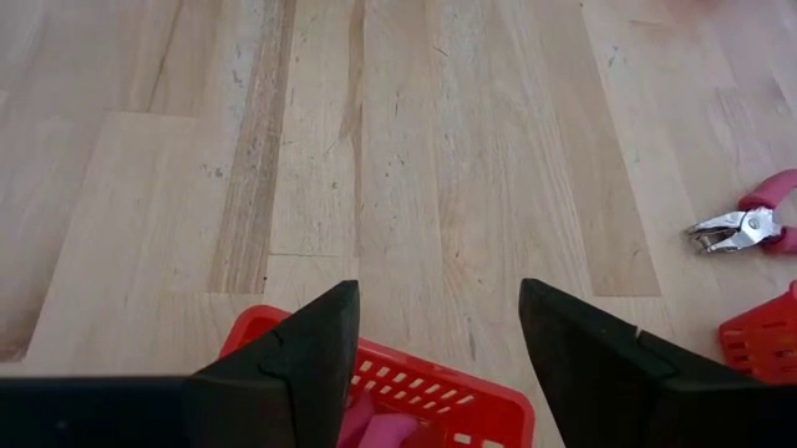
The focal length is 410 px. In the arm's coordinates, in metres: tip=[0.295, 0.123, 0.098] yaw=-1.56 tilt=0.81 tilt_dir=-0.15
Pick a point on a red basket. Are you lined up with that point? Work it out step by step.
Red basket: pixel (372, 372)
Where the gripper would land, going straight down: (388, 349)
Gap right in the picture ≈ -0.011 m
Gap up in the picture ≈ -0.014 m
Picture right, in the arm's axes = (cos(yaw), sin(yaw)) = (cos(-1.56), sin(-1.56)) = (0.011, -1.000)
Picture up, in the arm's axes = (-sin(yaw), cos(yaw)) = (1.000, 0.011)
Move = gap right · picture right + gap up · picture up = -0.011 · (0.011, -1.000) + (-0.014) · (1.000, 0.011) = (-0.014, 0.011) m
New position = tip + move = (0.295, 0.123) + (-0.014, 0.011) = (0.281, 0.134) m
Length of the move = √((-0.014)² + 0.011²) = 0.018 m
Lined up (within 0.02 m)? 0.018 < 0.02, so yes
